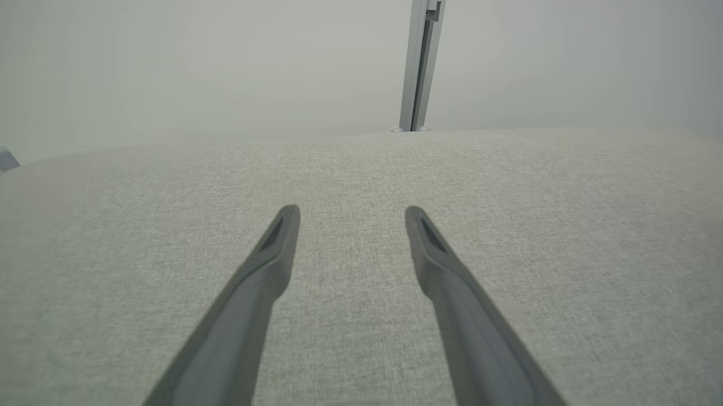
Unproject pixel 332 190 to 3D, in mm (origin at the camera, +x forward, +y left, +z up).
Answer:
(244, 26, 3)

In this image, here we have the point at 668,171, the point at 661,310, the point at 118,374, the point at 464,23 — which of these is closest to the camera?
the point at 118,374

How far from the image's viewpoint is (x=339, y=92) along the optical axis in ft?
1.967

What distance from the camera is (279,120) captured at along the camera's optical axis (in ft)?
2.041

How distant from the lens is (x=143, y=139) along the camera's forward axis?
2.000 ft

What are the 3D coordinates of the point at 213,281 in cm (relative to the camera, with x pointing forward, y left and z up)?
(16.8, 9.1, -5.4)

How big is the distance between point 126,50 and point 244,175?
1.608 ft

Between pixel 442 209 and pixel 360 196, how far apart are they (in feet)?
0.224

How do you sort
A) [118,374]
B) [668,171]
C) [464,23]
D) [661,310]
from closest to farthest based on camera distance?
[118,374]
[661,310]
[668,171]
[464,23]

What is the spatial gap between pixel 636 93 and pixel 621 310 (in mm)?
808

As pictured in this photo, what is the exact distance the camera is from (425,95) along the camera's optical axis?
633 mm

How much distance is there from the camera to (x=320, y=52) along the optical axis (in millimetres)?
551

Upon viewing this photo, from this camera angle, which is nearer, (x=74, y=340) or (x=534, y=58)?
(x=74, y=340)

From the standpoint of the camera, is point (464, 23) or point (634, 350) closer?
point (634, 350)

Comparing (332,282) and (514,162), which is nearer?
(332,282)

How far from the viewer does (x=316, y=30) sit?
52.8 cm

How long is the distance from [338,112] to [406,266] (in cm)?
51.1

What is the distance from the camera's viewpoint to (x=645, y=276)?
0.172 metres

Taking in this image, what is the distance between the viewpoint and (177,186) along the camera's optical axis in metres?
0.251

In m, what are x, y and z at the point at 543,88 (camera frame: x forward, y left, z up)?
(0.644, -0.429, 0.248)

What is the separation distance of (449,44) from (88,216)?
634mm

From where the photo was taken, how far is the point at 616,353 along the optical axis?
5.38 inches

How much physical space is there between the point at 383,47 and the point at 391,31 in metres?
0.031
